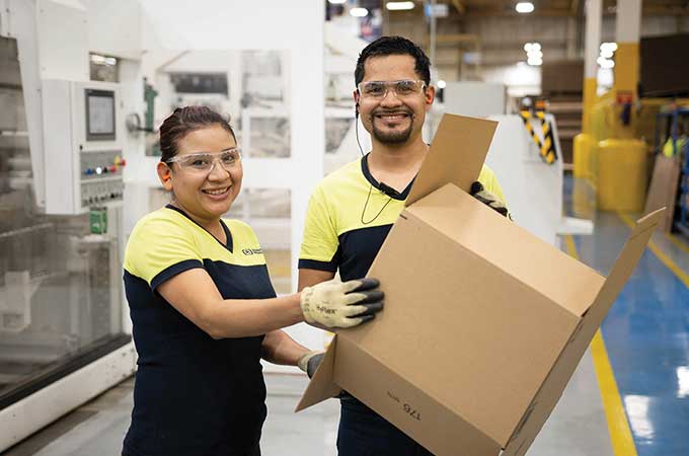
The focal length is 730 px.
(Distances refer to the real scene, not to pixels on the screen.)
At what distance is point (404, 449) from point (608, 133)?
12004 mm

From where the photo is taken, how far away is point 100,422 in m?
3.83

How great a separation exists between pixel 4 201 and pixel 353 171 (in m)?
2.37

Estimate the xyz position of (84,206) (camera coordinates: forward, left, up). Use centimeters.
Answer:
(367, 130, 11)

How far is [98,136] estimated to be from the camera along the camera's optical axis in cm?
380

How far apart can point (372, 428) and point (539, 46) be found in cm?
2369

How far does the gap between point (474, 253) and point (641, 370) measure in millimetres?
3767

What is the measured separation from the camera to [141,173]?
4426 mm

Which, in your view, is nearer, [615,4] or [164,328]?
[164,328]

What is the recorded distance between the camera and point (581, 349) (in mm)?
1614

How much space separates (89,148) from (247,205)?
9.90ft

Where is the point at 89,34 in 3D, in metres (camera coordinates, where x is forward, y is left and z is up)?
(3.85, 1.34, 1.01)

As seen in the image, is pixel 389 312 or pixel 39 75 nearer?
pixel 389 312

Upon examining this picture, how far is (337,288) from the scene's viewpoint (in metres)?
1.43

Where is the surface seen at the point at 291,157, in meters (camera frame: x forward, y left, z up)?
(4.20, 0.30, 0.40)

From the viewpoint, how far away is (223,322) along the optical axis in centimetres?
151

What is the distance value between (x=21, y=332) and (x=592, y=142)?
1387 cm

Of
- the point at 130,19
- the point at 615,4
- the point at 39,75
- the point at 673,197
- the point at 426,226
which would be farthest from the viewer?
the point at 615,4

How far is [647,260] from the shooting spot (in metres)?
8.13

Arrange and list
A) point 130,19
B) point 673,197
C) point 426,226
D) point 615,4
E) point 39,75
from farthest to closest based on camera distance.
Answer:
1. point 615,4
2. point 673,197
3. point 130,19
4. point 39,75
5. point 426,226

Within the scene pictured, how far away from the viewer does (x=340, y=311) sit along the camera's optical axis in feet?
4.69

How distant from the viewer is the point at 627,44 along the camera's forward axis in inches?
499

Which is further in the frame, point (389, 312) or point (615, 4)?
point (615, 4)
